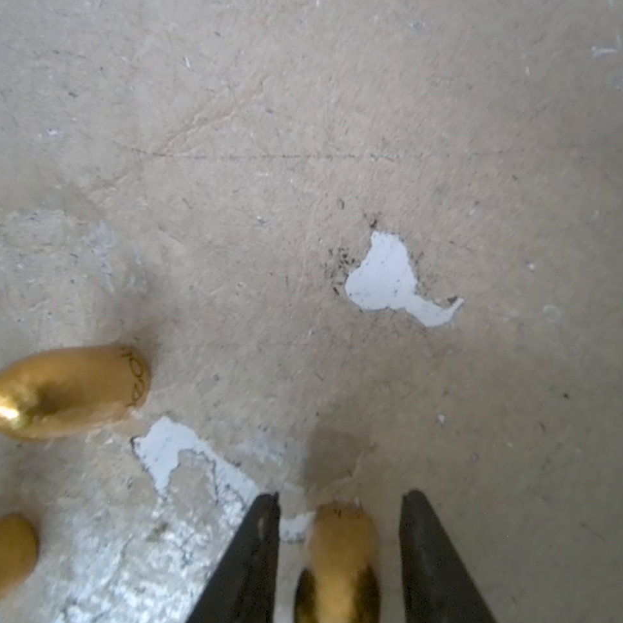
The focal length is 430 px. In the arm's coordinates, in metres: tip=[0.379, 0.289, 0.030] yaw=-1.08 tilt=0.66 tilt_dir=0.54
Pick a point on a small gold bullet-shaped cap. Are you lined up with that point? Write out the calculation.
Small gold bullet-shaped cap: at (339, 580)
Going straight down, the gripper lands at: (340, 494)
Gap right in the picture ~ 0.001 m
Gap up in the picture ~ -0.007 m
Picture right, in the arm's axes = (cos(yaw), sin(yaw)) = (cos(-1.08), sin(-1.08)) = (0.471, -0.882)
Picture up, in the arm's axes = (-sin(yaw), cos(yaw)) = (0.882, 0.471)
Move = gap right * picture right + gap up * picture up = 0.001 * (0.471, -0.882) + (-0.007) * (0.882, 0.471) = (-0.006, -0.004) m
New position = tip + move = (0.379, 0.289) + (-0.006, -0.004) = (0.373, 0.285) m
Length of the move = sqrt((-0.006)**2 + (-0.004)**2) = 0.007 m
Lined up (within 0.02 m)? 0.007 < 0.02, so yes
